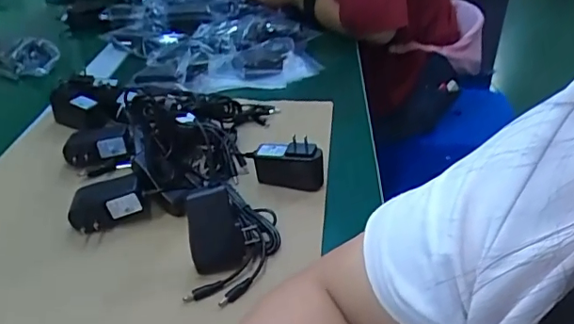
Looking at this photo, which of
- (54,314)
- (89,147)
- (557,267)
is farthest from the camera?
(89,147)

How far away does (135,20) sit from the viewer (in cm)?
101.5

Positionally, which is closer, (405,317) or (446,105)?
(405,317)

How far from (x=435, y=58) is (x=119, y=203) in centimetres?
82.3

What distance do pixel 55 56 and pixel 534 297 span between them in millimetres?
884

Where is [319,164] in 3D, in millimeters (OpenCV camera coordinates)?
(34, 2, 560)

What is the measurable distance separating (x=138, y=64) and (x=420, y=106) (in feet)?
1.944

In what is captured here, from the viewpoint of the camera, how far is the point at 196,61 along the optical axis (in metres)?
0.782

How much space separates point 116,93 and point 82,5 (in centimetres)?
61.7

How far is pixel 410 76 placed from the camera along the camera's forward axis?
3.715 feet

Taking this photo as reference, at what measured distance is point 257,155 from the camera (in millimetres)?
574

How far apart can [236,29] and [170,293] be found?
55.2 cm

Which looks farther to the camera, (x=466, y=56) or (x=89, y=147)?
(x=466, y=56)

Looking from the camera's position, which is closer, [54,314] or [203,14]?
[54,314]

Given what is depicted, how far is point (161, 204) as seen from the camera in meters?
0.532

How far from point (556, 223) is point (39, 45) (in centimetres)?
90.7

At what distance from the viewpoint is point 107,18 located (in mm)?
1044

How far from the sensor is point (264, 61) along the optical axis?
32.66 inches

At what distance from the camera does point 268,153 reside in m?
0.573

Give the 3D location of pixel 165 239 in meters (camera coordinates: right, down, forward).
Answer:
(-0.117, 0.075, 0.515)

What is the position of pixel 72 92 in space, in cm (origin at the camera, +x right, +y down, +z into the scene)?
(-27.6, -8.9, 68.7)

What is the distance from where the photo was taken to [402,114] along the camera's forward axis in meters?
1.141

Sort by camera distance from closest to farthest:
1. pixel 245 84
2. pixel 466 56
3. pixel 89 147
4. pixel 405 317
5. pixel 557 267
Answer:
1. pixel 557 267
2. pixel 405 317
3. pixel 89 147
4. pixel 245 84
5. pixel 466 56
